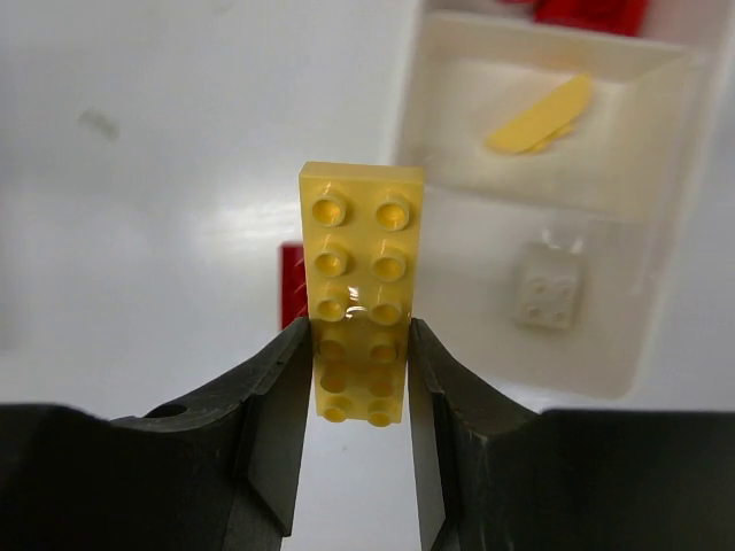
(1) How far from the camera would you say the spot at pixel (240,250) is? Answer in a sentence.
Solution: From the viewpoint of this photo, the spot at pixel (240,250) is 31.7cm away.
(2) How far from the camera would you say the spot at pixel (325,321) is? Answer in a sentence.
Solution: From the viewpoint of this photo, the spot at pixel (325,321) is 13.5cm away.
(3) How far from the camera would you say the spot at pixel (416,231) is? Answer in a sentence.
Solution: From the viewpoint of this photo, the spot at pixel (416,231) is 11.8cm away.
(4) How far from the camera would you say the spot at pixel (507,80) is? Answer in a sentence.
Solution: From the viewpoint of this photo, the spot at pixel (507,80) is 28.5cm away.
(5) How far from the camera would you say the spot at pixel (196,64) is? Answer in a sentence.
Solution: From the viewpoint of this photo, the spot at pixel (196,64) is 30.2cm away.
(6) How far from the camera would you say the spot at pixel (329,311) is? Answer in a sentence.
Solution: From the viewpoint of this photo, the spot at pixel (329,311) is 13.2cm away.
